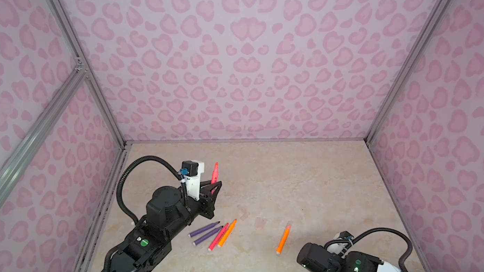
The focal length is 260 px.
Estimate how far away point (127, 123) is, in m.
1.190
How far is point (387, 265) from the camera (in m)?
0.534
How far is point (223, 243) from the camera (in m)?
0.912
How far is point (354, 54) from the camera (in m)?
0.951
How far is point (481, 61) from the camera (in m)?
0.719
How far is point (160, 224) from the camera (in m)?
0.520
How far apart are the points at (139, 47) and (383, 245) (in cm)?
110.9
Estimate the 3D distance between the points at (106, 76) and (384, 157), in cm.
122.1
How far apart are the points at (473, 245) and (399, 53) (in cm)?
67.2
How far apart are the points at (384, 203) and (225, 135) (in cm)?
72.9
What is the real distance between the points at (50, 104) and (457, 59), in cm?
125.2
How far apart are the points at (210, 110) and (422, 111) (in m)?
0.807
